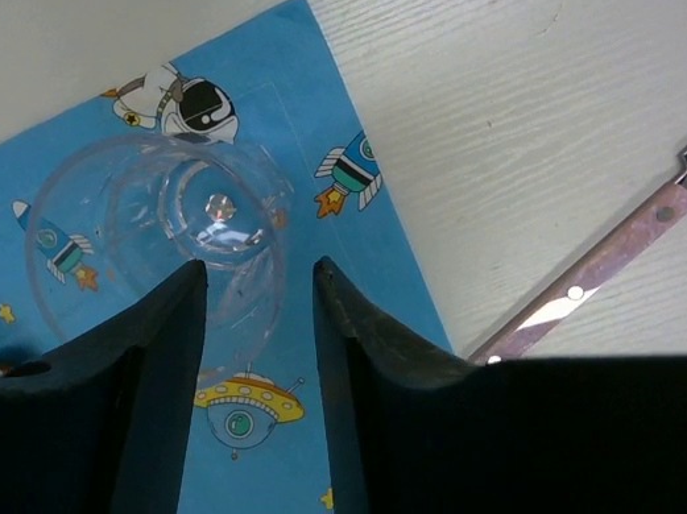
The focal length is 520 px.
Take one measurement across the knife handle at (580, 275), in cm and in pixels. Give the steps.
Physical size ~ 1.6 cm
Edges: (572, 266), (595, 292)
Apparent size = sqrt((595 - 572)**2 + (292 - 266)**2) = 35 px
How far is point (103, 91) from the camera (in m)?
0.24
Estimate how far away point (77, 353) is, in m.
0.08
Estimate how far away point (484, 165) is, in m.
0.22
